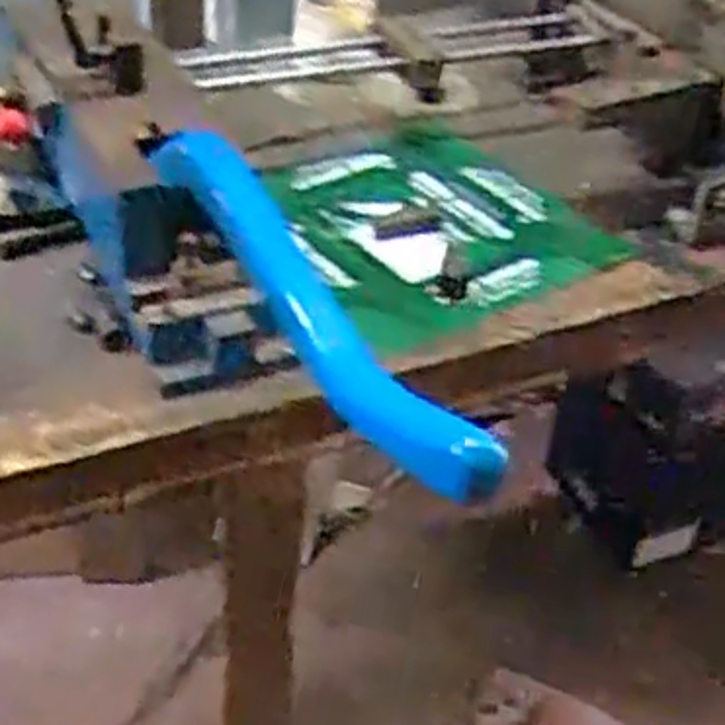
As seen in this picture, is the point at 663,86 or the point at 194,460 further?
the point at 663,86

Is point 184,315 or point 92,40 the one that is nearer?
point 184,315

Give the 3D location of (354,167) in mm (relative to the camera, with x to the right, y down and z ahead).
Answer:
(-8, -186, 1155)

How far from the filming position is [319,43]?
1234mm

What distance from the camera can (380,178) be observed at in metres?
1.143

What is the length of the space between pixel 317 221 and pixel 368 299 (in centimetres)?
10.8

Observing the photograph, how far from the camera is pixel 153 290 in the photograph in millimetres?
913

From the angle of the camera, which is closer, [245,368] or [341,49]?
[245,368]

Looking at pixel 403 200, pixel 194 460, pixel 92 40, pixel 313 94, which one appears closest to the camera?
pixel 194 460

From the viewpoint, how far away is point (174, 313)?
0.901m

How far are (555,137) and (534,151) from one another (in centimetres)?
4.1

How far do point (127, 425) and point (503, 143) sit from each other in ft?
1.782

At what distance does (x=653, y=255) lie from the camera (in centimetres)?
108.2

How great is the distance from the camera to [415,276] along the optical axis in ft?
3.428

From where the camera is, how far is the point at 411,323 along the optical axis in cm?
100.5

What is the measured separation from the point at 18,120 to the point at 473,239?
0.407 m

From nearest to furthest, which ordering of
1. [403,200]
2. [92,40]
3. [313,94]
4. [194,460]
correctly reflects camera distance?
1. [194,460]
2. [92,40]
3. [403,200]
4. [313,94]

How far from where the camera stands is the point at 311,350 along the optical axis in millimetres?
717

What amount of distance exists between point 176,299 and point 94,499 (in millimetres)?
160

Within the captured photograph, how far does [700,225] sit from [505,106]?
0.232 metres

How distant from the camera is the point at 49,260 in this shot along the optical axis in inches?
39.07

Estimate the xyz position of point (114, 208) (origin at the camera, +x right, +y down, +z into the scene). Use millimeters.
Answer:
(-205, -127, 993)

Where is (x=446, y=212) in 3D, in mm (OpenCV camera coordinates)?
(78, -139, 1123)
